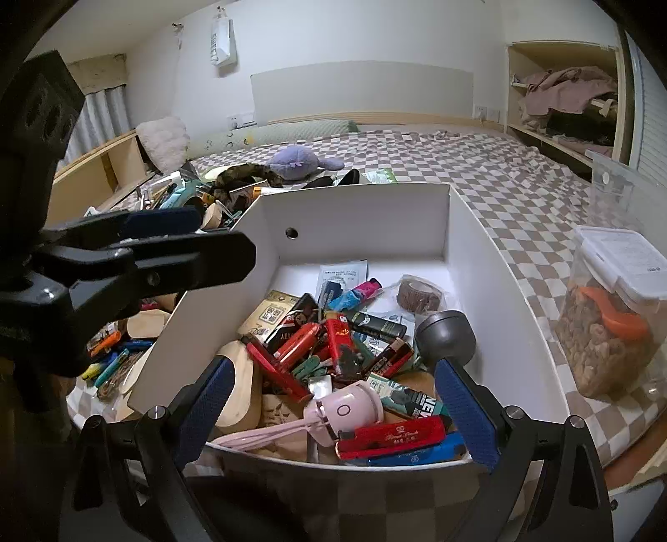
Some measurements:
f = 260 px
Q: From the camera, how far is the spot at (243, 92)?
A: About 1.008m
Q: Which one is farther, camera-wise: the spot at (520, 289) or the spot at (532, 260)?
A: The spot at (532, 260)
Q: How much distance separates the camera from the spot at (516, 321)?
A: About 0.149m
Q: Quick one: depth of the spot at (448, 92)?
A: About 0.964m
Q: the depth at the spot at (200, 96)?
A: About 0.990m
